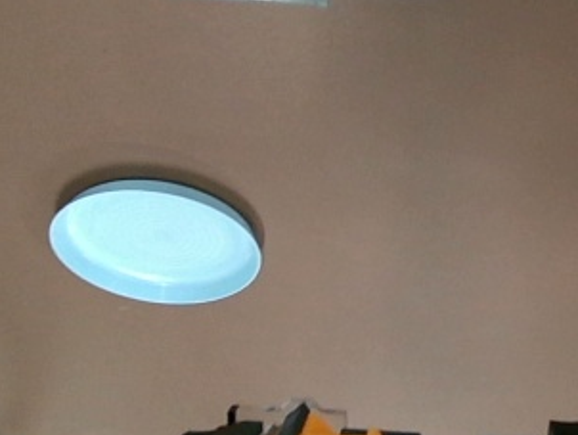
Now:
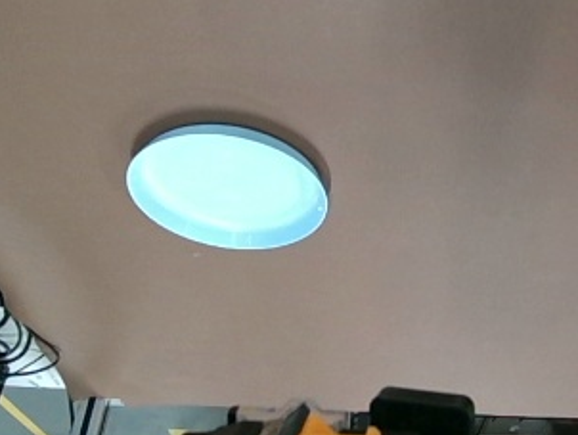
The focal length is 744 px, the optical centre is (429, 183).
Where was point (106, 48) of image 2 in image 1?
[30, 103]
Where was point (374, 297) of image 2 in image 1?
[307, 350]
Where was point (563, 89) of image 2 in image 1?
[498, 151]
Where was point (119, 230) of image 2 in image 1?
[40, 284]
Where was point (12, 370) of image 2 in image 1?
out of view
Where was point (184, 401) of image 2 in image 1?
out of view
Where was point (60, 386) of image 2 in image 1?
out of view
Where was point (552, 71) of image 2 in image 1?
[487, 134]
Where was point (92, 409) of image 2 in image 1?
out of view
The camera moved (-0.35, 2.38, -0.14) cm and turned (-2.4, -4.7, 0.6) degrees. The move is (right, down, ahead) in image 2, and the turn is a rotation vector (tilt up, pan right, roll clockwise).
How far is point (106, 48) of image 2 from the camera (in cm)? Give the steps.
Match in image 1: (30, 103)
Lens distortion: small
Without the rotation = (30, 103) rotated by (2.4, 4.7, -0.6) degrees = (103, 79)
Parallax in y = 79 − 48 = 31 px
Pixels from centre = 79 − 183 = -104 px
Depth = (focal length × move down − pixels from centre × move ahead) ÷ parallax = (744 × 2.38 − (-104) × (-0.14)) ÷ 31 = (1770.72 − 14.56) ÷ 31 = 1756.16 ÷ 31 = 56.7 cm
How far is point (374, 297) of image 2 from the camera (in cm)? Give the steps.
Match in image 1: (307, 350)
Lens distortion: small
Without the rotation = (307, 350) rotated by (2.4, 4.7, -0.6) degrees = (371, 317)
Parallax in y = 317 − 297 = 20 px
Pixels from centre = 317 − 183 = 134 px
Depth = (focal length × move down − pixels from centre × move ahead) ÷ parallax = (744 × 2.38 − 134 × (-0.14)) ÷ 20 = (1770.72 − (-18.76)) ÷ 20 = 1789.48 ÷ 20 = 89.5 cm
